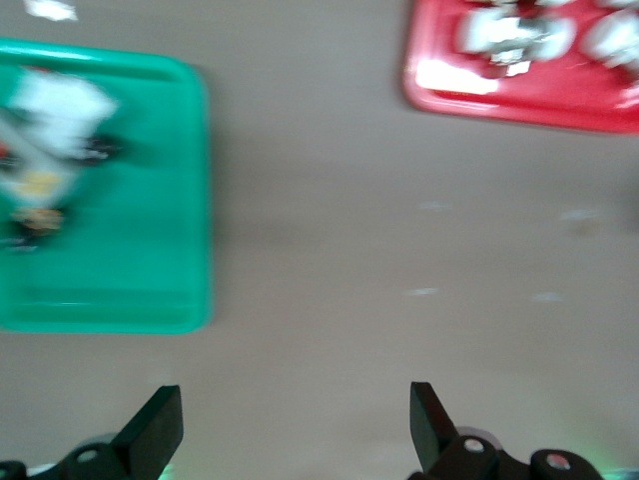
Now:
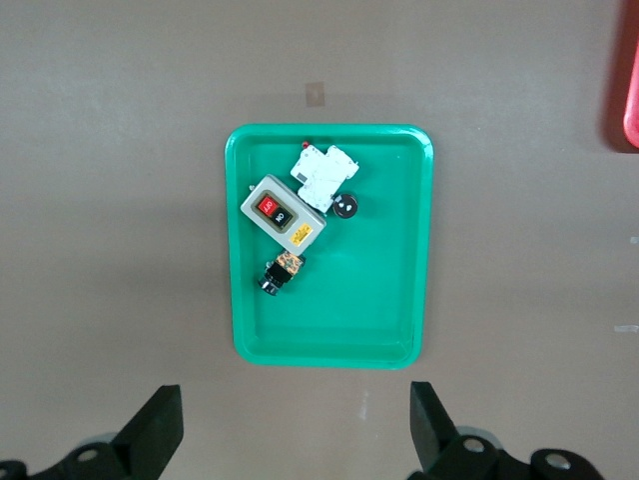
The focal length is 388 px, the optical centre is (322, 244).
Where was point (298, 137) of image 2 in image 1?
[32, 60]
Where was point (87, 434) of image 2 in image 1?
out of view
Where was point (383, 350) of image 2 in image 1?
[172, 312]
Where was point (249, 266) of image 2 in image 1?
out of view
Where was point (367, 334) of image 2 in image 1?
[155, 295]
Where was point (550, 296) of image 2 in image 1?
[346, 258]
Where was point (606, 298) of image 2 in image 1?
[400, 261]
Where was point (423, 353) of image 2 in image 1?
[218, 314]
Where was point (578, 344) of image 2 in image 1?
[374, 305]
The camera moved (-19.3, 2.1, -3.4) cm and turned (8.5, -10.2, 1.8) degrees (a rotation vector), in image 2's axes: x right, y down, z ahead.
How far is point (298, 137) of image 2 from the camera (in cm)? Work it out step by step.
In image 1: (32, 60)
Lens distortion: small
With the camera's turn undone = (32, 60) rotated by (-8.5, 10.2, -1.8) degrees = (135, 148)
Disparity in x = 135 − 298 = -163 px
Pixels from centre = 135 − 322 = -187 px
Depth = (focal length × move right − pixels from centre × move ahead) / disparity = (388 × (-19.3) − (-187) × (-3.4)) / (-163) = (-7488.4 − 635.8) / (-163) = -8124.2 / (-163) = 49.8 cm
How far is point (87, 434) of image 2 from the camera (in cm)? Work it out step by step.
In image 1: out of view, so can't triangulate
Depth ≈ 63.7 cm
